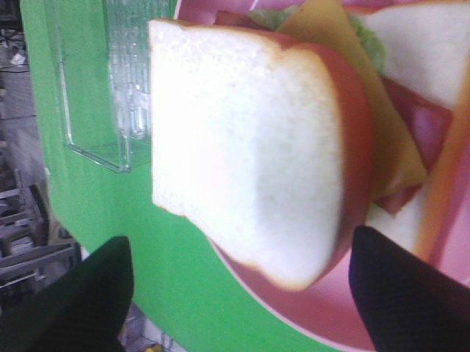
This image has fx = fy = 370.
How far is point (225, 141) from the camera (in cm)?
15.4
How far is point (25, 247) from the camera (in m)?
2.665
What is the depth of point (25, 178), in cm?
330.1
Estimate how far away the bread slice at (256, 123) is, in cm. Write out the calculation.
True size ~ 9.8 cm
Edge pixels: (255, 31), (258, 270)
Apparent size = sqrt((258 - 255)**2 + (270 - 31)**2) = 239 px
Depth = focal length * true size / apparent size = 370 * 9.8 / 239 = 15.2 cm
